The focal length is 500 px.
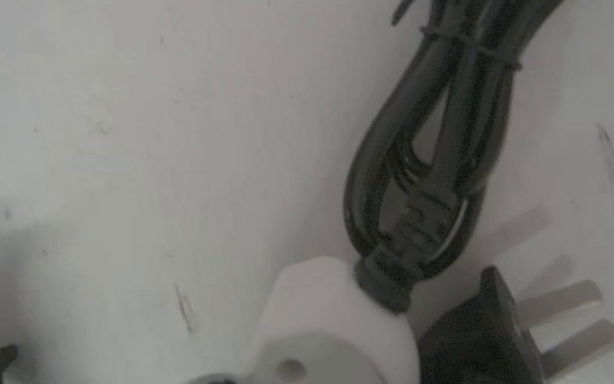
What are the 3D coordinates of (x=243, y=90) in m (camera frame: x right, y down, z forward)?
(-0.015, -0.022, 0.111)

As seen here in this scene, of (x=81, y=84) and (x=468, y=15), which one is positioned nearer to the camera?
(x=468, y=15)

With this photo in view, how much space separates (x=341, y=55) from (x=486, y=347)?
0.196 feet

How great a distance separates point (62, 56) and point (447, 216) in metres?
0.09

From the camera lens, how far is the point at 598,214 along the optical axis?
4.30 inches

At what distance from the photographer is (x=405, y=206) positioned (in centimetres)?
9.0

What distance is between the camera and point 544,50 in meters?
0.10

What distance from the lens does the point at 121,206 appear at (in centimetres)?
11.9

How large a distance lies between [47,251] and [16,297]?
1.3cm

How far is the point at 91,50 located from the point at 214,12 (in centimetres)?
3.1

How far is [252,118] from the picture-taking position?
0.368ft

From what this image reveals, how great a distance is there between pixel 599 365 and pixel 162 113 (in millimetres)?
107

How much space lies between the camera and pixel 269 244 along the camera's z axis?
11.7 centimetres

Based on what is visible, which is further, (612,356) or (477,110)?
(612,356)

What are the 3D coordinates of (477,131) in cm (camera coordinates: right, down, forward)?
(2.9, -1.0, 8.6)

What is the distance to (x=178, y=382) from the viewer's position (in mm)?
124

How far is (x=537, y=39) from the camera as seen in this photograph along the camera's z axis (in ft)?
0.34

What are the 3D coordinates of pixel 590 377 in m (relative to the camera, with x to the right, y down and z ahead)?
(0.060, 0.035, 0.116)

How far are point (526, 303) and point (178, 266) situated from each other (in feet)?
0.25

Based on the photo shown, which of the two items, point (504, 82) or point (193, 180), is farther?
point (193, 180)

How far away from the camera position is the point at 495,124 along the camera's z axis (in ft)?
0.28
